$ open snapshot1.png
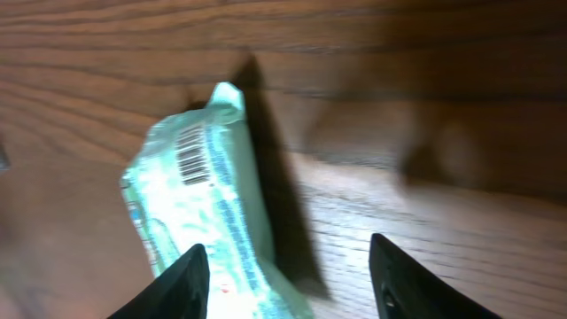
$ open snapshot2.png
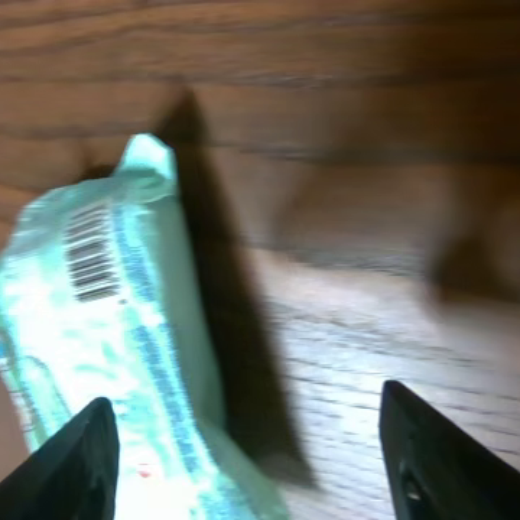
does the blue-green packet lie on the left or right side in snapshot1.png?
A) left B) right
A)

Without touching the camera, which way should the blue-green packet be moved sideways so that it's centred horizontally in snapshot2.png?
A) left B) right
B)

